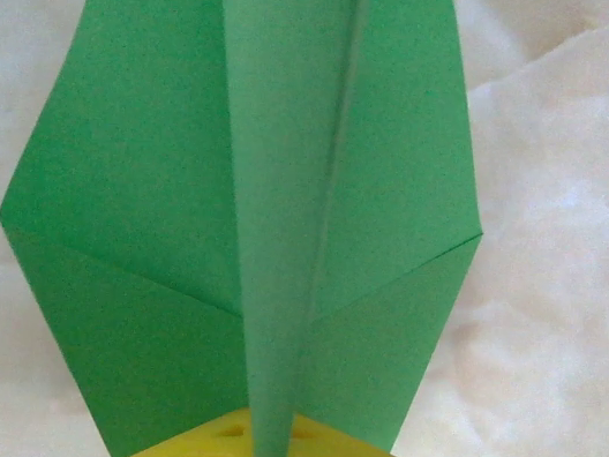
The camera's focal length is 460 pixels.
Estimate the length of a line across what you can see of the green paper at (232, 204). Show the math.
True size ≈ 9.4 cm
Edge pixels: (37, 124), (455, 297)
Apparent size = √((455 − 37)² + (297 − 124)²) = 452 px
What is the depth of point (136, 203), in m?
0.086
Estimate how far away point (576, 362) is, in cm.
12.4
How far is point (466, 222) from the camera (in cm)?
9.7
